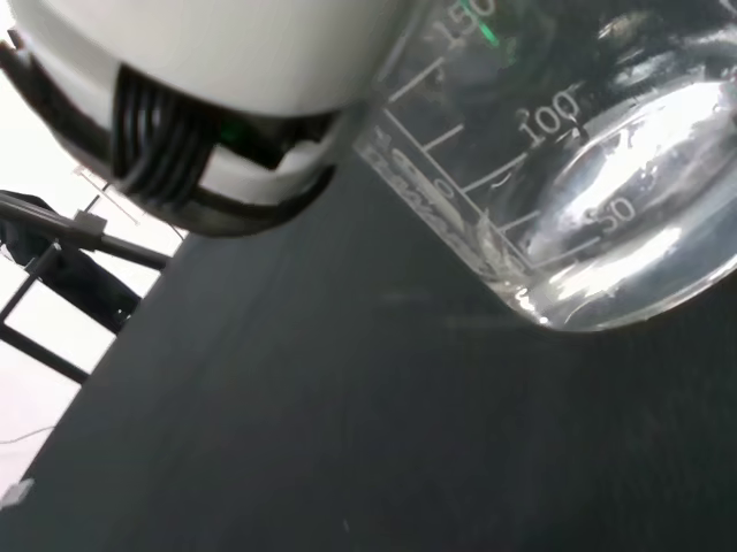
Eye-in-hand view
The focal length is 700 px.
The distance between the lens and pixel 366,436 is twenty-five centimetres.
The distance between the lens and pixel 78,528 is thirty-nine centimetres.
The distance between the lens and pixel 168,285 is sixty-four centimetres.
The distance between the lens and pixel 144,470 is thirty-eight centimetres.
